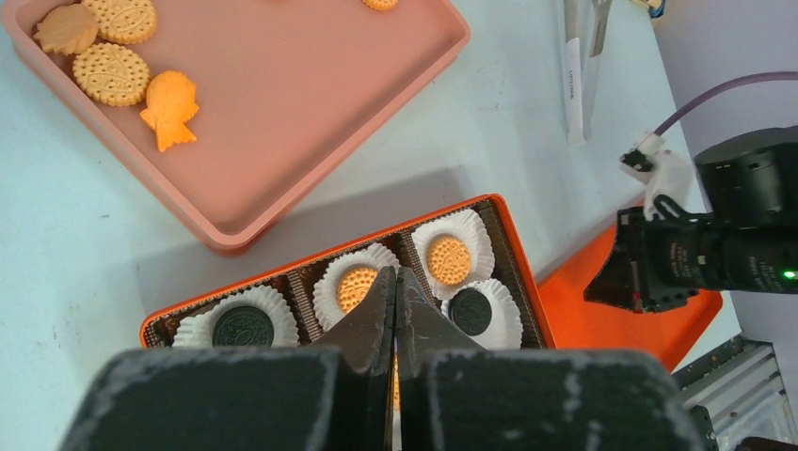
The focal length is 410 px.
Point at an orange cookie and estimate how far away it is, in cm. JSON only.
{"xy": [447, 256], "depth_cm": 40.7}
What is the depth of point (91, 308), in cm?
29.3
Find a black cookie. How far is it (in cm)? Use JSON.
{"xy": [245, 326], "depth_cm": 32.0}
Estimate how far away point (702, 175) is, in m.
0.300
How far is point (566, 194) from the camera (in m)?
0.510
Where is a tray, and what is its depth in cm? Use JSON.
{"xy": [306, 68], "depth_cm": 37.7}
